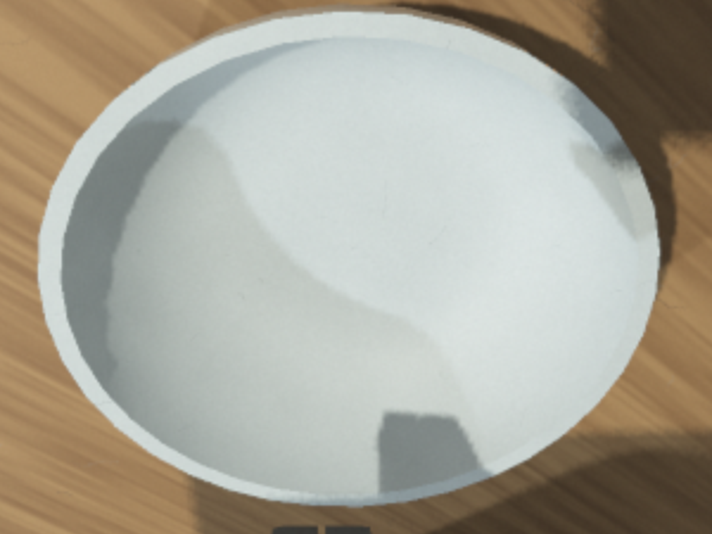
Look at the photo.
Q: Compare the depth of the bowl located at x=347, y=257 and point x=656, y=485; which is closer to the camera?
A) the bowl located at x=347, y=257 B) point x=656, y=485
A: A) the bowl located at x=347, y=257
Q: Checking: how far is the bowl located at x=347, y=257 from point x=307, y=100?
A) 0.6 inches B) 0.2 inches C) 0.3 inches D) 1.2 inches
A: D) 1.2 inches
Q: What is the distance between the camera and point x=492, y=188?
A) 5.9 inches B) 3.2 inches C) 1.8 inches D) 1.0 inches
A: A) 5.9 inches
